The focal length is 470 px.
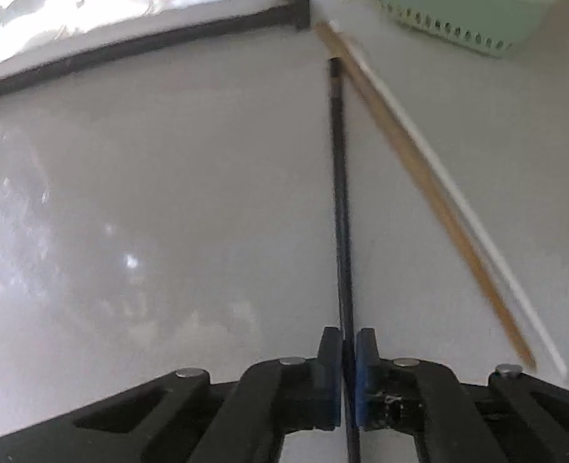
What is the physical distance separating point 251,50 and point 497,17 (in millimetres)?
154

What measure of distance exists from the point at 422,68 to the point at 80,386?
0.834ft

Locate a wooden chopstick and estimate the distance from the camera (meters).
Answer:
(424, 176), 0.221 meters

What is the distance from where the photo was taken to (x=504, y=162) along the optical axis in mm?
224

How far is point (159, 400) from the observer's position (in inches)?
3.38

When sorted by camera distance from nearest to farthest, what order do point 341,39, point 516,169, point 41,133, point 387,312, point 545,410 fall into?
point 545,410 < point 387,312 < point 516,169 < point 41,133 < point 341,39

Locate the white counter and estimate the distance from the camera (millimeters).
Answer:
(150, 212), 222 millimeters

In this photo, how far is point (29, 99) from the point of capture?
0.923 ft

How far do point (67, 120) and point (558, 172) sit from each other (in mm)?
288

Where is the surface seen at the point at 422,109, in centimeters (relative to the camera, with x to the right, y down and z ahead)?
(7.6, -6.8, 24.8)

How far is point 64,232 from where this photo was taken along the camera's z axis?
22.0cm

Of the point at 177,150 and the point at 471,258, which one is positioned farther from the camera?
the point at 177,150

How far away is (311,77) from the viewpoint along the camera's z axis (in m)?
0.27

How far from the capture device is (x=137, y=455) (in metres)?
0.07

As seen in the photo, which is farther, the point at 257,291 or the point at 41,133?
the point at 41,133

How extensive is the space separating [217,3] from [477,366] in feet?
0.86

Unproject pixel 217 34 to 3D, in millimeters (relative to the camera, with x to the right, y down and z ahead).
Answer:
(-47, -129, 290)

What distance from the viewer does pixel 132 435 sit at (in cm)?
7.2

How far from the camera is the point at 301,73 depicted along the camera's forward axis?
0.889 ft
